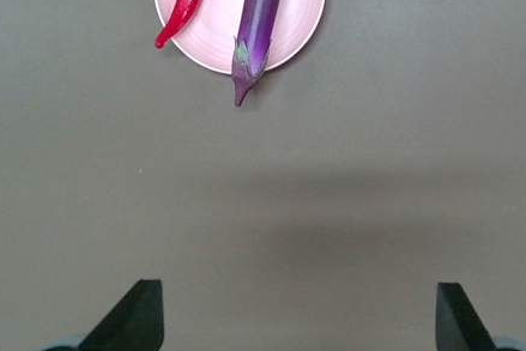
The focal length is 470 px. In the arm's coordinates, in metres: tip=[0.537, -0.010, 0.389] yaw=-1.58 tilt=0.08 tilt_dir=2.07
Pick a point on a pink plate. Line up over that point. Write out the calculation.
Pink plate: pixel (205, 38)
Spot straight below the gripper: (346, 124)
Error right in the image ≈ -0.165 m
Error up in the image ≈ 0.105 m
Image right, in the arm's axes = (cos(yaw), sin(yaw)) = (cos(-1.58), sin(-1.58)) = (-0.009, -1.000)
Image up, in the arm's axes = (-sin(yaw), cos(yaw)) = (1.000, -0.009)
Move = error right × image right + error up × image up = -0.165 × (-0.009, -1.000) + 0.105 × (1.000, -0.009) = (0.106, 0.164) m
Target = tip + move = (0.537, -0.010) + (0.106, 0.164) = (0.643, 0.154) m
Length of the move = √(0.106² + 0.164²) = 0.195 m
Already lined up (within 0.02 m)? 0.195 ≥ 0.02, so no
